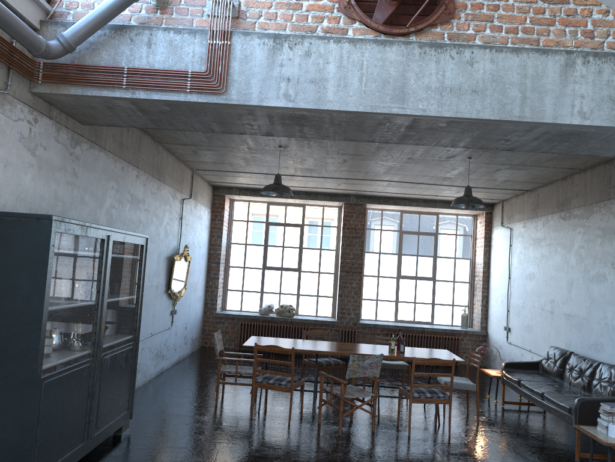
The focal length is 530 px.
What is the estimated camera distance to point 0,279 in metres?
4.12

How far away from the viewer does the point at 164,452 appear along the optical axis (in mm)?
5594

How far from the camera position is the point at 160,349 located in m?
9.44

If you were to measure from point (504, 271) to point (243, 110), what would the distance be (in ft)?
28.6

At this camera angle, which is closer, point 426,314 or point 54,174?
point 54,174

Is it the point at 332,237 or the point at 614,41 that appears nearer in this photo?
the point at 614,41

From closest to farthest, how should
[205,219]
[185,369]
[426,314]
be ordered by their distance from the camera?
[185,369] → [205,219] → [426,314]

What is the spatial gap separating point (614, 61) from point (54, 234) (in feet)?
16.3

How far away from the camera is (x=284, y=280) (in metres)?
13.7

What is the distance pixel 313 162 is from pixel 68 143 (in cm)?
466

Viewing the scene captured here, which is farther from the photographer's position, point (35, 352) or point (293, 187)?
point (293, 187)

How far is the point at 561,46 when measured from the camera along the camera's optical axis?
482 centimetres

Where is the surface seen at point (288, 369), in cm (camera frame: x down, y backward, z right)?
(277, -1064, -38)

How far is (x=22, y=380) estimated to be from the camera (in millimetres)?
4056

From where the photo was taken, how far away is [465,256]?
44.8ft

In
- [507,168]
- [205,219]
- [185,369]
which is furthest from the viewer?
[205,219]

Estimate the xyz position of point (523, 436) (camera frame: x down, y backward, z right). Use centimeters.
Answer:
(272, -706, 286)

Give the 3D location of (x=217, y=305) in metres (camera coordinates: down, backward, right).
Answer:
(1.83, -13.00, -2.19)

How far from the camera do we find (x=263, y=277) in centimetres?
1371

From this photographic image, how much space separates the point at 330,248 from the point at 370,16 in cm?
898

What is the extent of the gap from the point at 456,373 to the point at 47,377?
9.18 metres

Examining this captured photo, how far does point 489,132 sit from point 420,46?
1.08 meters

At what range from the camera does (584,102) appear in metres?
4.67
